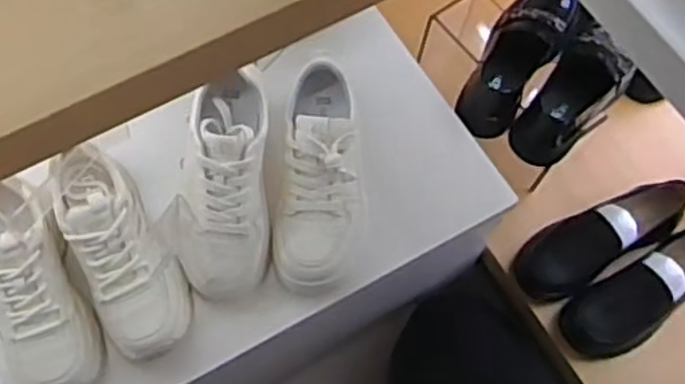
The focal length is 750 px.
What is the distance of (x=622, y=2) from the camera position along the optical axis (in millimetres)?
559

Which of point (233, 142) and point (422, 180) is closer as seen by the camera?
point (233, 142)

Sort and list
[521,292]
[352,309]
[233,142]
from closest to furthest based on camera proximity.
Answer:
1. [233,142]
2. [521,292]
3. [352,309]

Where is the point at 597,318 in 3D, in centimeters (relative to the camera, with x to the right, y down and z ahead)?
(29.2, 14.7, 89.9)

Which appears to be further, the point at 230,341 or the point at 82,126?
the point at 230,341

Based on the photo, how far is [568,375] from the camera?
3.083 feet

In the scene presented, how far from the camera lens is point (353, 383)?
107.9cm

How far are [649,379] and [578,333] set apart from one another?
0.292ft

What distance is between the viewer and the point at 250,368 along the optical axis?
1.070m

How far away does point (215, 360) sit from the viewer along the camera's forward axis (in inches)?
30.63

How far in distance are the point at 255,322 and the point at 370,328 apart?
32.0 cm

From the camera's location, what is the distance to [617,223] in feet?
3.034

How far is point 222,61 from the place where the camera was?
1.335ft

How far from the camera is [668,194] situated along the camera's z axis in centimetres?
95.5

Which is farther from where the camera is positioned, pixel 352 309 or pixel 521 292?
pixel 352 309

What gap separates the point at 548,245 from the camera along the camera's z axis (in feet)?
3.139

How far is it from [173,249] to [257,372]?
1.268 ft

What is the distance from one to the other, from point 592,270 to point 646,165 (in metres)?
0.203

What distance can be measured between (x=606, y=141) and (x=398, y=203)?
0.390 m

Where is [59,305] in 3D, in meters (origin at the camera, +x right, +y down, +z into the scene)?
(-0.268, 0.108, 0.697)

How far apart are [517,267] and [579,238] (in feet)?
0.267

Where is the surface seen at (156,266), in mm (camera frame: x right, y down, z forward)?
(-181, 73, 721)

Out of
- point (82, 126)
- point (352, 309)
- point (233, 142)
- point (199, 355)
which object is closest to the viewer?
point (82, 126)
